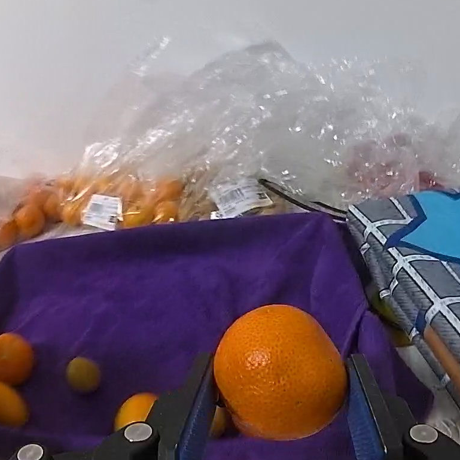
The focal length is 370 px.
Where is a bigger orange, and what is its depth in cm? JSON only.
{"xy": [280, 371], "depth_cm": 9.9}
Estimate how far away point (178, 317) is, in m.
0.275
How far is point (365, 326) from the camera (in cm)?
22.0
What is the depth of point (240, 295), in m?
0.288
